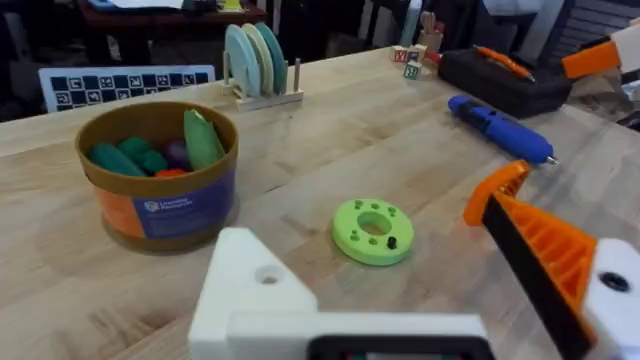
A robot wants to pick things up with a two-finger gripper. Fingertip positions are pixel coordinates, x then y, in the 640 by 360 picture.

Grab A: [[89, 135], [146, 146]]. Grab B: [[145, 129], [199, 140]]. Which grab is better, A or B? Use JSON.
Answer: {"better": "A", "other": "too_narrow"}

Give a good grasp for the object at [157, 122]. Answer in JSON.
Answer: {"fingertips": [[75, 202], [148, 162]]}

